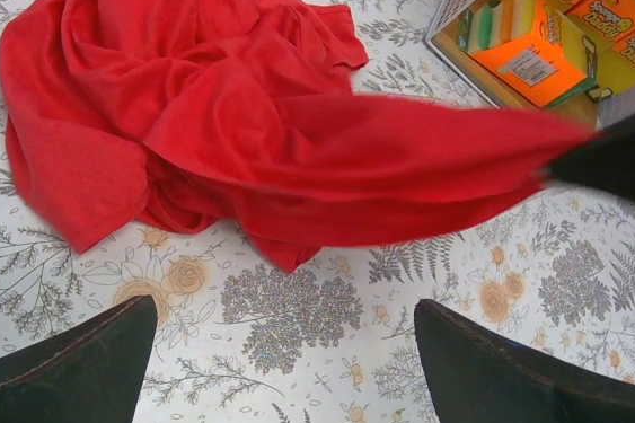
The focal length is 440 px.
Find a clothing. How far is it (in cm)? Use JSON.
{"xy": [230, 126], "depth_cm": 31.3}
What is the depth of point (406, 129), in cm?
26.4
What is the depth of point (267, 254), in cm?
36.0
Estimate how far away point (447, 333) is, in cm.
12.0
